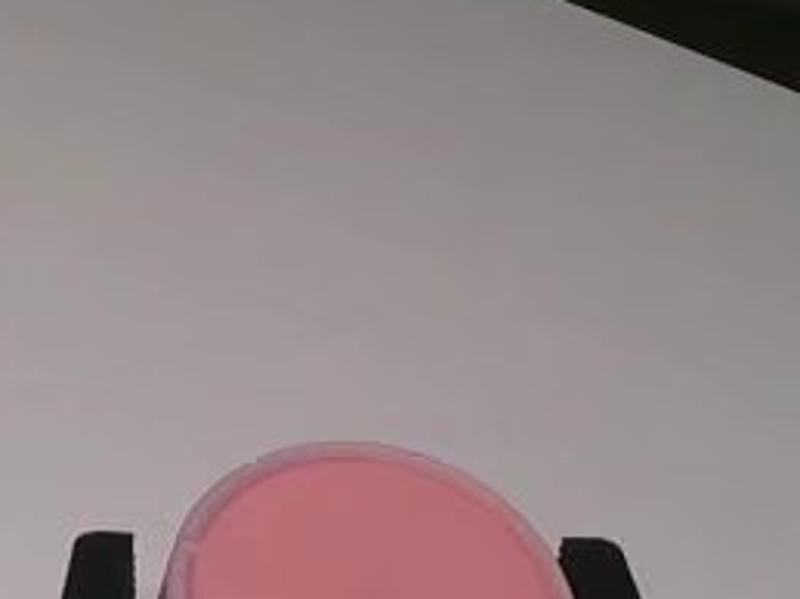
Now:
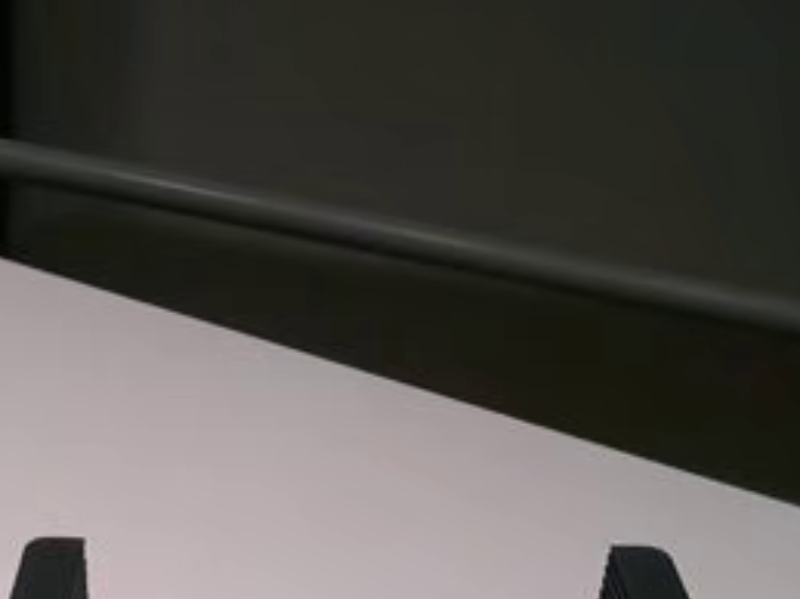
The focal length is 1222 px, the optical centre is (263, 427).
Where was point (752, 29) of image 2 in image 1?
out of view
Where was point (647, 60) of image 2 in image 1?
out of view
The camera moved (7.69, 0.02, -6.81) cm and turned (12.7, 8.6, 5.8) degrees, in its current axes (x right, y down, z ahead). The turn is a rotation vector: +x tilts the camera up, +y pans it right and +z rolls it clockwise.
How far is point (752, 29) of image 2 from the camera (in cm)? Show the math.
Same point in image 1: out of view, so can't triangulate
Depth ≈ 77.6 cm
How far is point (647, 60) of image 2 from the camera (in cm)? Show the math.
Same point in image 1: out of view, so can't triangulate
Depth ≈ 80.3 cm
